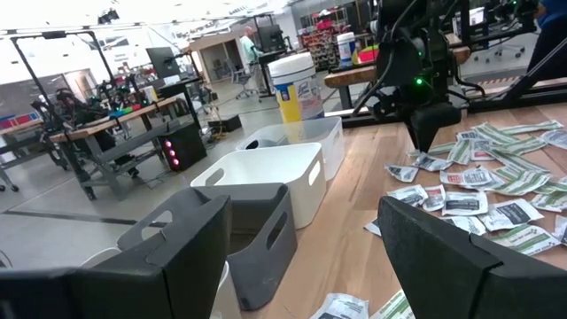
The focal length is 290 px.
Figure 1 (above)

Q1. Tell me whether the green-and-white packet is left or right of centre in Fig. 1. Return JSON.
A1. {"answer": "right"}

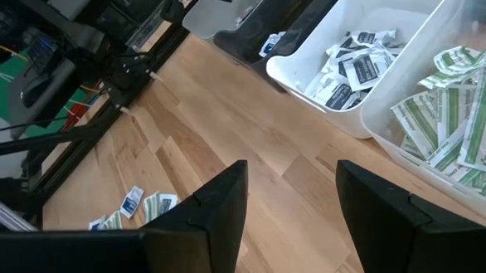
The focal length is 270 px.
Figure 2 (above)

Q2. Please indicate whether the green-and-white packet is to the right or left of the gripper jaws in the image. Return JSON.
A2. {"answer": "right"}

